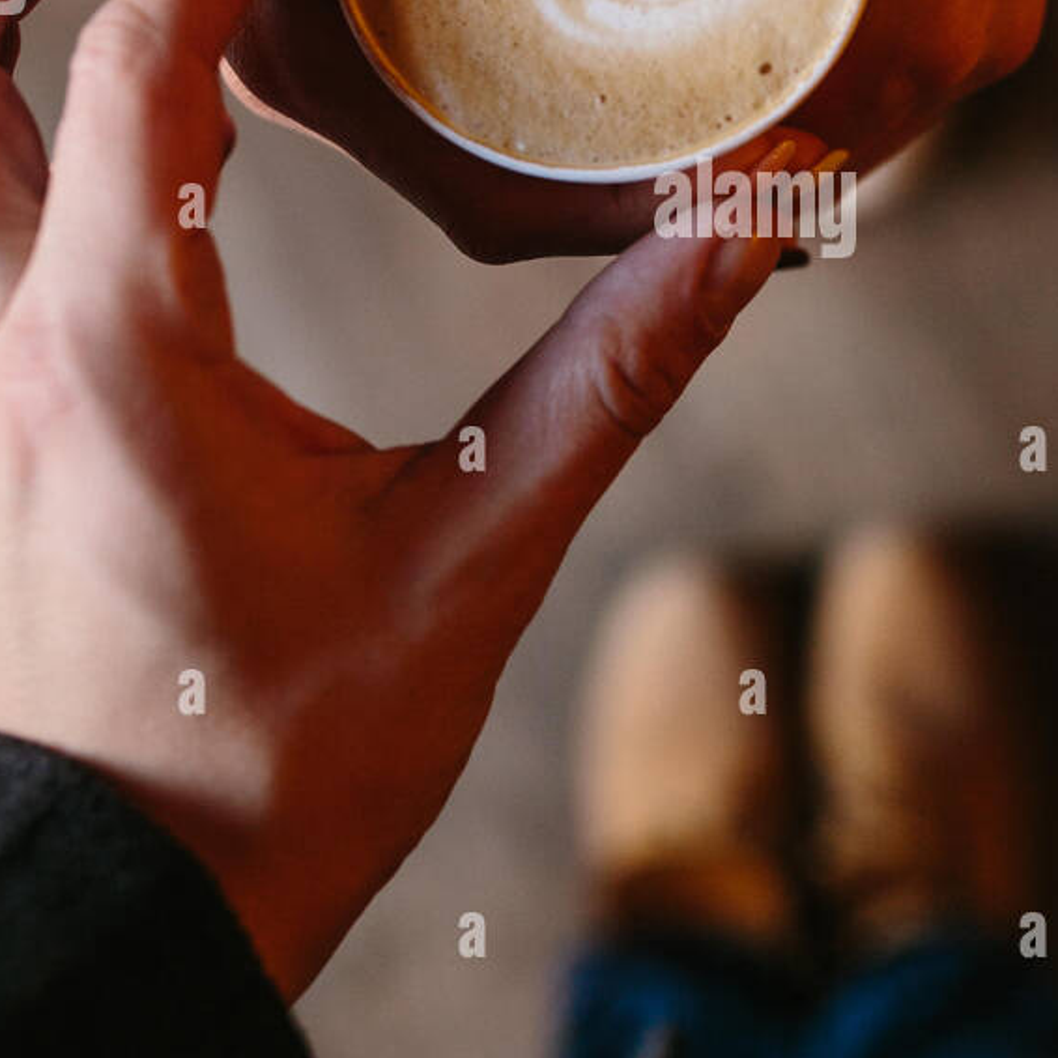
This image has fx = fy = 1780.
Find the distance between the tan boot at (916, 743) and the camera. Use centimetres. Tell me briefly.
I'd estimate 90.6 cm.
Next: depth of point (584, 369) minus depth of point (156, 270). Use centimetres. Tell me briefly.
Roughly 6.4 cm.
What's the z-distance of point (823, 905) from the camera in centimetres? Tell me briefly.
Close to 91.2 cm.
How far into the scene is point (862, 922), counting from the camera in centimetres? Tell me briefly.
I'd say 90.6 cm.
